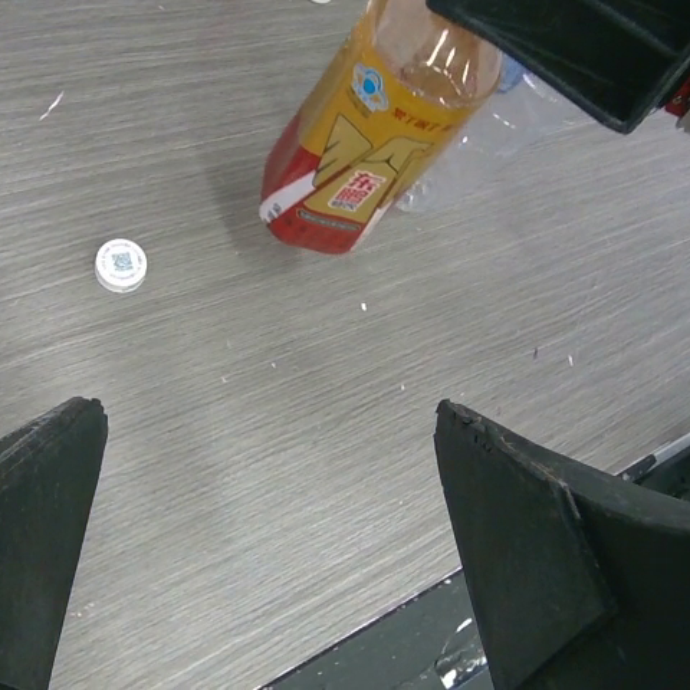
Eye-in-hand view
[request] Estimate the true distance between the bottle at (x=404, y=82) and the white cap at (x=120, y=259). A rough figure will do.
[reply] About 192 mm
[request] Determine whether the white cap at (x=120, y=259) or the bottle at (x=404, y=82) is closer to the camera.
[reply] The bottle
[request] Looking at the picture, what's the actual width of the white cap at (x=120, y=259)? A rough figure will do.
[reply] About 29 mm
